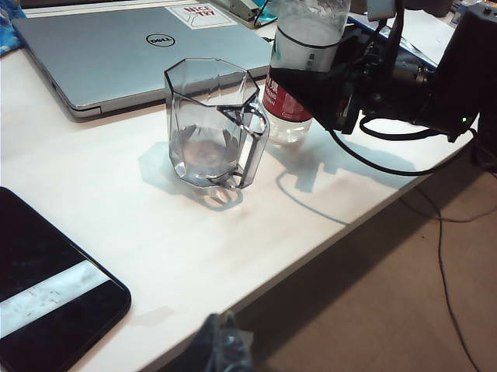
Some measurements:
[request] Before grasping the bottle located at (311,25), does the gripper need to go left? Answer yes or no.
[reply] no
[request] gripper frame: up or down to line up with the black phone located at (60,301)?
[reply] down
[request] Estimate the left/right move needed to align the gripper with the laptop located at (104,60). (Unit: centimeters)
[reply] left 18.4
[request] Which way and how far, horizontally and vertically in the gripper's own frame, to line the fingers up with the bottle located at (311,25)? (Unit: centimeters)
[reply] right 5.9; up 5.2
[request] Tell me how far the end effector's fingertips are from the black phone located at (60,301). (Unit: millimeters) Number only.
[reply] 197
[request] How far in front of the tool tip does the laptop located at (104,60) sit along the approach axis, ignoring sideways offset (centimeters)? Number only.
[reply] 40.1
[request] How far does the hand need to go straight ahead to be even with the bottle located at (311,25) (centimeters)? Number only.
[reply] 29.5
